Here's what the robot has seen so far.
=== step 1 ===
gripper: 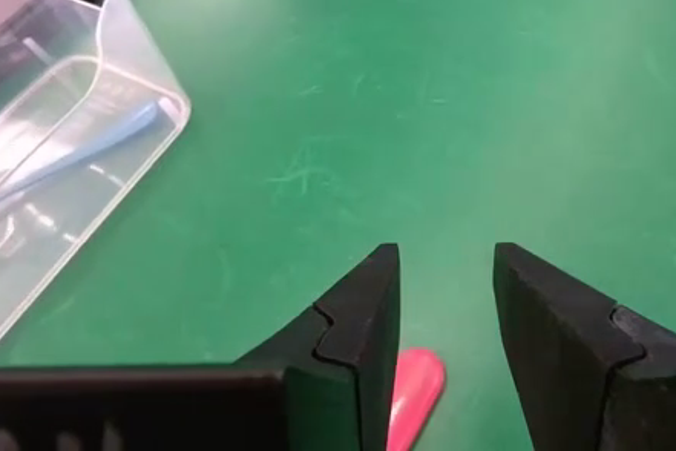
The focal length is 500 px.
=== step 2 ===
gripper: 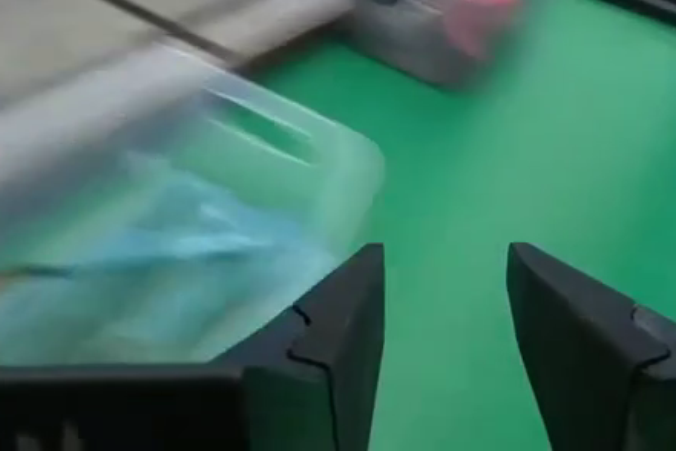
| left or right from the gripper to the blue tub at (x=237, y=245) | Left. |
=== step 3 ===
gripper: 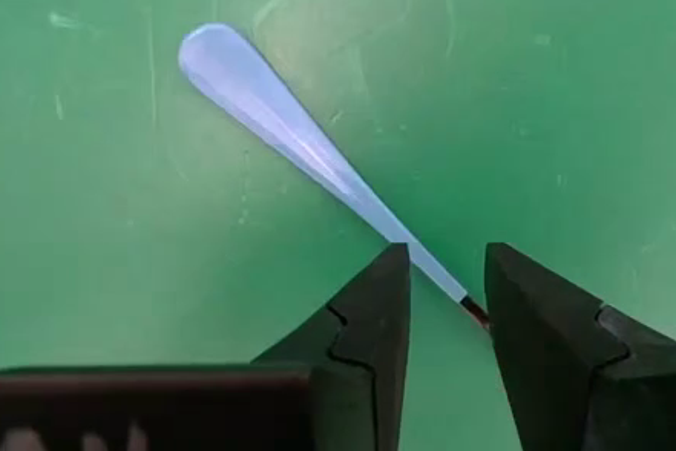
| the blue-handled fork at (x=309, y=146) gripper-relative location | Left 34 mm, then up 20 mm, then forward 27 mm. |
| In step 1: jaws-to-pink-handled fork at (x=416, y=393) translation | Left 5 mm, then down 78 mm, then forward 45 mm. |
